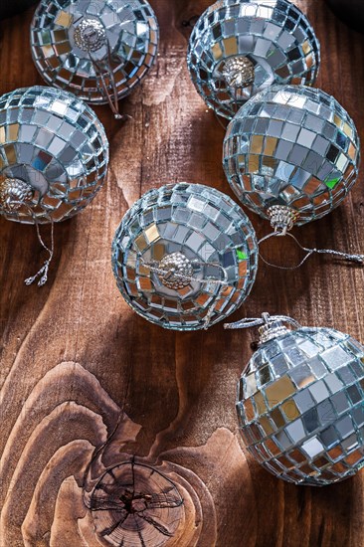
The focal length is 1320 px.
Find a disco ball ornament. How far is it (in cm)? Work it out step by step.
Position in the image: (185, 257)
Edge pixels: (173, 328), (197, 184)
Size in pixels = √((197 - 173)² + (328 - 184)²) = 146 px
Real size ≈ 6.0 cm
Distance = focal length × real size / size in pixels = 1320 × 6.0 / 146 = 54.2 cm
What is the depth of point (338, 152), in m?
0.55
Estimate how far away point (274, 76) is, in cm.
57.7
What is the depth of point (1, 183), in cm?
55.5
